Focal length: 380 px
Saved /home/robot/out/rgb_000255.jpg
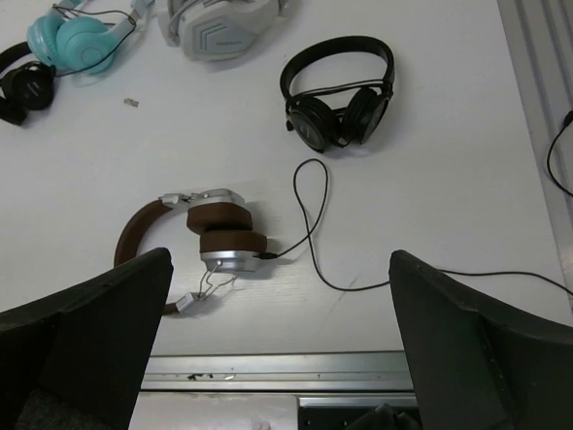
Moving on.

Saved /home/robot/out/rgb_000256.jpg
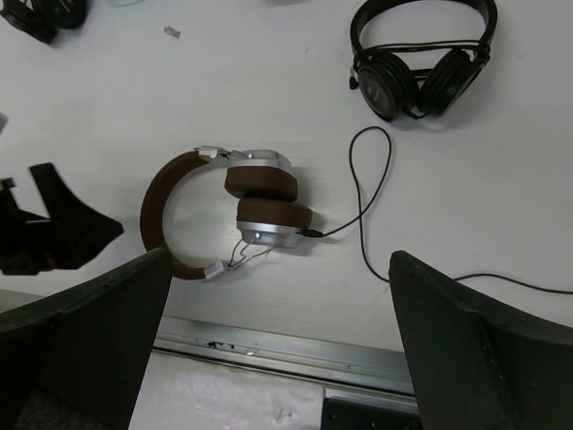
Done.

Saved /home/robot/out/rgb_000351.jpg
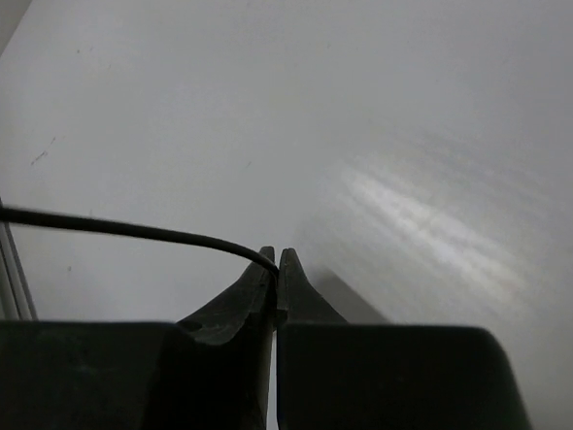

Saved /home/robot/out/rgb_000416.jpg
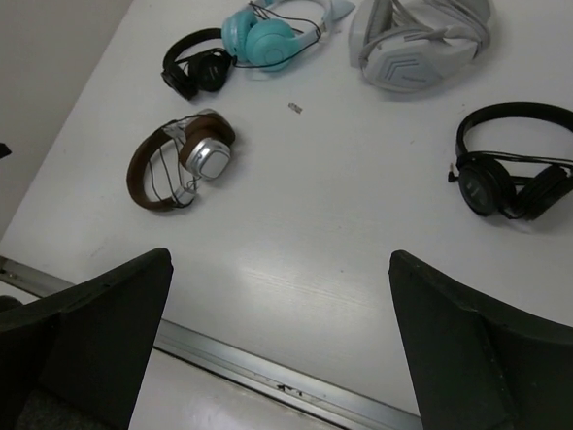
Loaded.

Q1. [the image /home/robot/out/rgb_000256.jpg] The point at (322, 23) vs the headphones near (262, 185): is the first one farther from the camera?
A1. yes

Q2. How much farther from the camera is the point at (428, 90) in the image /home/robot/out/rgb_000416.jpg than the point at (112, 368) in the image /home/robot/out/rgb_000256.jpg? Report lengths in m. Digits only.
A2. 0.457

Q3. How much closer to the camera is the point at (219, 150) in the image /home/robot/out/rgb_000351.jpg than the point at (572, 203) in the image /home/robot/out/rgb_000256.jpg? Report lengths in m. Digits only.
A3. 0.147

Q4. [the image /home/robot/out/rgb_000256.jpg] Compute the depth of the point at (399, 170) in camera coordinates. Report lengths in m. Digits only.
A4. 0.414

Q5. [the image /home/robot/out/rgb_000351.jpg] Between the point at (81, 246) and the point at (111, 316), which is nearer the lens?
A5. point at (111, 316)

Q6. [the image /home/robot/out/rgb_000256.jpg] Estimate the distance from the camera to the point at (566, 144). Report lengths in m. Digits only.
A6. 0.369

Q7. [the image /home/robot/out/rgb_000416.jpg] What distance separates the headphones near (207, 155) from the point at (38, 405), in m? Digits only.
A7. 0.523

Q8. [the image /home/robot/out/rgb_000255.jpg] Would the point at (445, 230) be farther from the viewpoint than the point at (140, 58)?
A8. no

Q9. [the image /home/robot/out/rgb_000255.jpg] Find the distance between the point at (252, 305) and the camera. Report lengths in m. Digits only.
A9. 0.478

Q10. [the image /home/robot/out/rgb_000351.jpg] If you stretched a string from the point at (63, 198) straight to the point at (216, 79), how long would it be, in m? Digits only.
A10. 0.167

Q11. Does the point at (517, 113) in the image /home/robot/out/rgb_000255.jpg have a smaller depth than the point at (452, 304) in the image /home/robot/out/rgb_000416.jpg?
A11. no

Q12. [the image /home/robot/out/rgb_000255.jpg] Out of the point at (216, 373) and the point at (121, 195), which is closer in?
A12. point at (216, 373)

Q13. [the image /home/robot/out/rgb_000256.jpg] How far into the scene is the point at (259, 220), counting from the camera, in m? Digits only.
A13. 0.378

